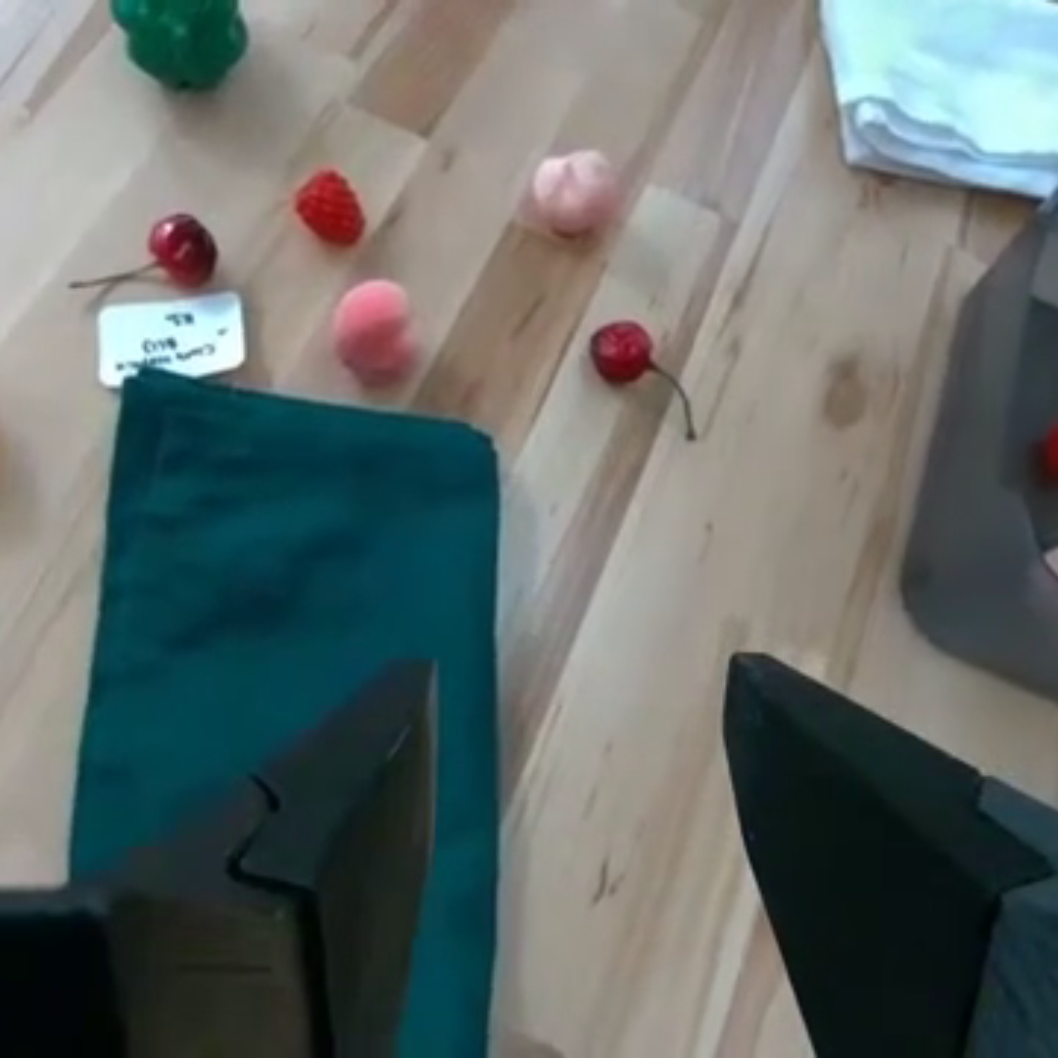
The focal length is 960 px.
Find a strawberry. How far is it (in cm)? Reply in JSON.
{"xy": [327, 204], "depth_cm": 35.3}
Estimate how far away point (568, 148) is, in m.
0.405
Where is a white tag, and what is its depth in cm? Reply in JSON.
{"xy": [168, 342], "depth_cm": 33.7}
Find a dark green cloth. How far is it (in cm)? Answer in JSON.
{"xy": [286, 636], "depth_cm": 30.0}
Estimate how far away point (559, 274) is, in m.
0.381
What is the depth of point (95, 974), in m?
0.035
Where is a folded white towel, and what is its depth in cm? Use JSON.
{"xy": [1050, 86], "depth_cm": 46.2}
